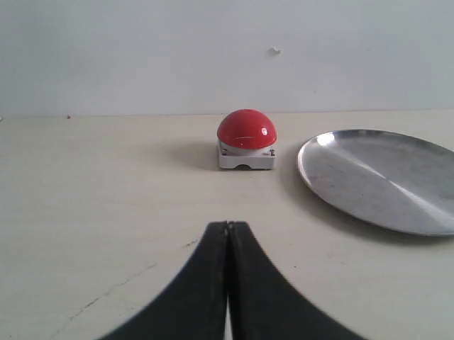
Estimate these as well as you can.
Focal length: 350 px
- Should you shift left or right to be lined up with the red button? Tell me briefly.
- Pretty sure it's right.
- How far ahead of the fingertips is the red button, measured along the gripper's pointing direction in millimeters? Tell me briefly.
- That'd be 398 millimeters.
